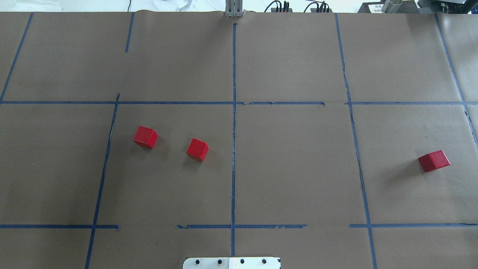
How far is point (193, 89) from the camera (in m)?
0.919
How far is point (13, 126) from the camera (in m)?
0.860
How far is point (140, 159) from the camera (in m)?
0.827
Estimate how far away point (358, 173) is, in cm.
81.8
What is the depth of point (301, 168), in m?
0.821
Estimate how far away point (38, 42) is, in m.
0.983
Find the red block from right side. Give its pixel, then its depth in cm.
(432, 161), 78.3 cm
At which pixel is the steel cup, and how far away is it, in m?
(389, 6), 1.074 m
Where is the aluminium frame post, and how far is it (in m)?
(233, 8), 0.989 m
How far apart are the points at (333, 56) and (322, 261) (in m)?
0.700
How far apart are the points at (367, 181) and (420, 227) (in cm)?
19.1
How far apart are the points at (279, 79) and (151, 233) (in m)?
0.649
